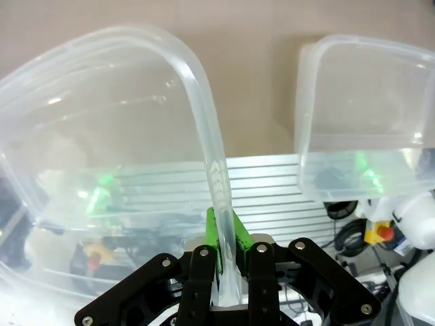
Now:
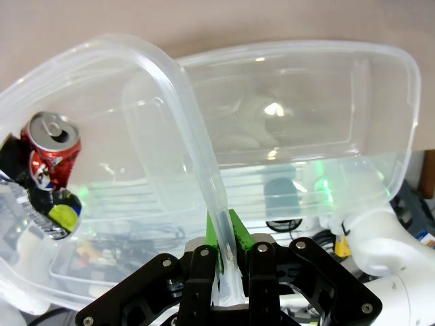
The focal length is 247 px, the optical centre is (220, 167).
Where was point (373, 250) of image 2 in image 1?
[428, 227]
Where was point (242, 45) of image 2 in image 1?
[369, 41]
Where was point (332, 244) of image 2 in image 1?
[361, 233]
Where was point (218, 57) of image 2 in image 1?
[350, 45]
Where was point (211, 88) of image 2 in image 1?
[337, 72]
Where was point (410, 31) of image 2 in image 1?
out of view
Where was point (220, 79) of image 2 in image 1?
[347, 66]
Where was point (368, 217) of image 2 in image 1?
[419, 202]
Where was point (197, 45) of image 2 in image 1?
[335, 29]
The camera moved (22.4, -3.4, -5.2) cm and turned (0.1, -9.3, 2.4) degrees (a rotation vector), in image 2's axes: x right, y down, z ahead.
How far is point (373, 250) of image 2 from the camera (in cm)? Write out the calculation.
Match in image 1: (428, 227)
Lens distortion: too large to triangulate
Depth by eye ≈ 34.2 cm
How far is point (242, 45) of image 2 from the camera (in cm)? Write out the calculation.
Match in image 1: (369, 41)
Lens distortion: too large to triangulate
Depth by eye ≈ 29.6 cm
